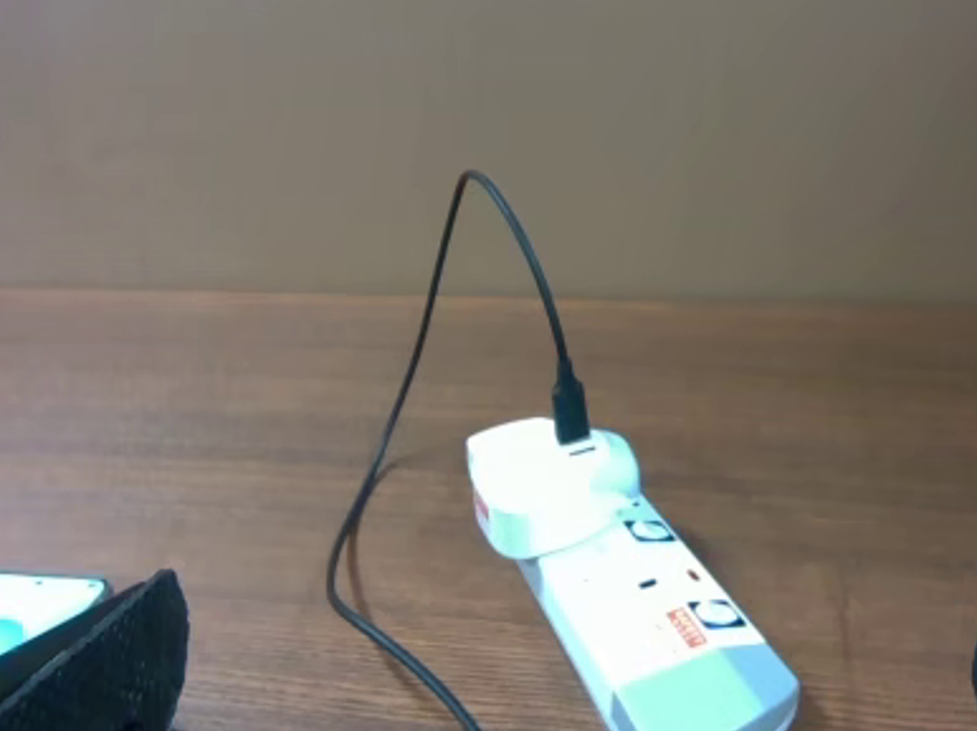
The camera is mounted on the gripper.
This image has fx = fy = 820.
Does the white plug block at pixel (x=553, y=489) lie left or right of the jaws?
left
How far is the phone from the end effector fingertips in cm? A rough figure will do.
Looks like 36cm.
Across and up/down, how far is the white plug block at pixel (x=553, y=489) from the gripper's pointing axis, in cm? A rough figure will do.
It's 1cm to the left and 13cm down in the gripper's frame.
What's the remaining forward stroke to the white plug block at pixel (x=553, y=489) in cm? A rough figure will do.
21cm along the approach axis.
